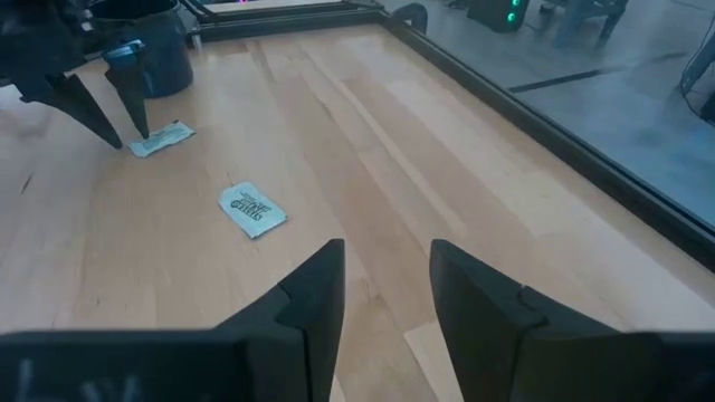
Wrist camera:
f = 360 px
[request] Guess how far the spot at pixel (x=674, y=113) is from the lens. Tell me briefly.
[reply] That's 240.8 centimetres.
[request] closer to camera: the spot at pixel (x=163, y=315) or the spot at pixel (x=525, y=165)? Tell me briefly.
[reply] The spot at pixel (x=163, y=315) is closer to the camera.
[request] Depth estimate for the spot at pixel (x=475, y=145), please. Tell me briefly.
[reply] Estimated at 39.1 centimetres.
